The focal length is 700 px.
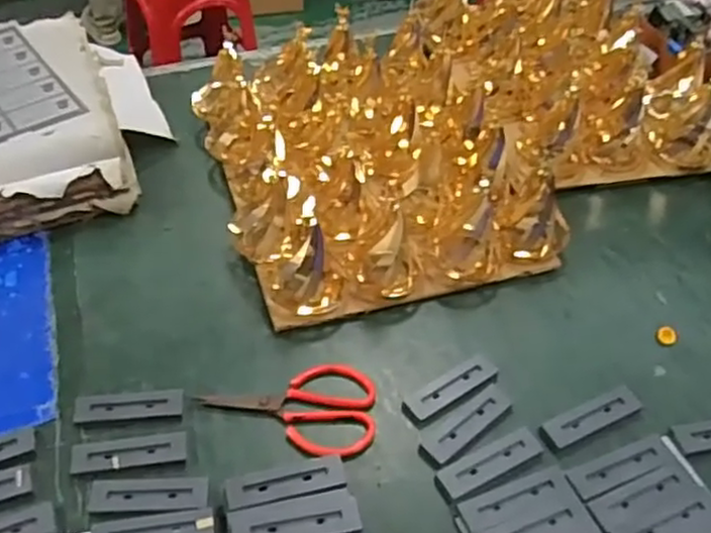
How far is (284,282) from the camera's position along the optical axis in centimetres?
78.6

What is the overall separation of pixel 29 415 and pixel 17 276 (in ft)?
0.66

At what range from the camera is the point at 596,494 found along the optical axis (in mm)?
661

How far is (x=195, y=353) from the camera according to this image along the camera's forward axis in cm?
75.1

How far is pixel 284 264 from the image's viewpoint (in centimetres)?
78.8

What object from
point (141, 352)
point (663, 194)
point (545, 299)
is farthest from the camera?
point (663, 194)

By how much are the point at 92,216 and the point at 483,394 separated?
533 mm

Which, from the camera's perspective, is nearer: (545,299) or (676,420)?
(676,420)

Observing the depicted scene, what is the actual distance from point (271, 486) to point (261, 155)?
1.478 ft

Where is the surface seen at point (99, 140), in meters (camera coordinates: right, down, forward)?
(-0.320, -0.157, 0.853)

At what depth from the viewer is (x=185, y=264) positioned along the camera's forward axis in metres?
0.84

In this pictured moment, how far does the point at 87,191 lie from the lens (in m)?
0.85

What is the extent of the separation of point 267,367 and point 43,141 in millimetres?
414

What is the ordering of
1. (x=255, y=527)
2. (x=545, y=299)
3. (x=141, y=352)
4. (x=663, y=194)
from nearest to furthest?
(x=255, y=527) → (x=141, y=352) → (x=545, y=299) → (x=663, y=194)

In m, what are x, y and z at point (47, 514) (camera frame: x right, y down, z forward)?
(-0.282, 0.227, 0.623)

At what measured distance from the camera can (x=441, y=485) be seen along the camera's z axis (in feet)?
2.18

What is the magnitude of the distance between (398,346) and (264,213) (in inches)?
8.63

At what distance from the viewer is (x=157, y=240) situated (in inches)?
34.21

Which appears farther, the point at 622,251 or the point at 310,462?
the point at 622,251

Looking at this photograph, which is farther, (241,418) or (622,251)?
(622,251)

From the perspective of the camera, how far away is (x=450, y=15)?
3.722 ft

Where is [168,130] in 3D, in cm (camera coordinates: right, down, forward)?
(-27.4, -19.8, 100.3)

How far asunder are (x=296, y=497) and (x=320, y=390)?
0.425 ft
